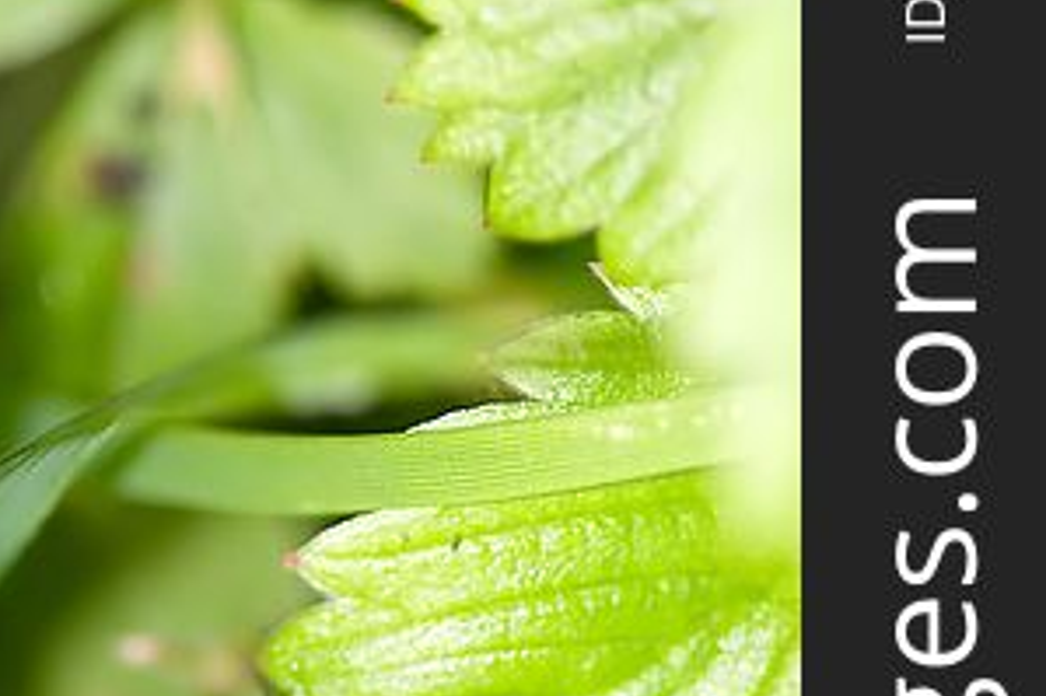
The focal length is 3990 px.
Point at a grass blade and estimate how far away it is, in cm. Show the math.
Pixel: (428, 459)
Endpoints: (120, 487), (736, 431)
Span in the image = sqrt((736 - 120)^2 + (487 - 431)^2) = 619 px
Real span ≈ 2.8 cm
Depth = focal length * real span / span in the image = 3990 * 2.8 / 619 = 18.0 cm
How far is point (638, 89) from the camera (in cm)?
18.4
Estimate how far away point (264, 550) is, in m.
0.231
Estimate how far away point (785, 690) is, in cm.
18.4
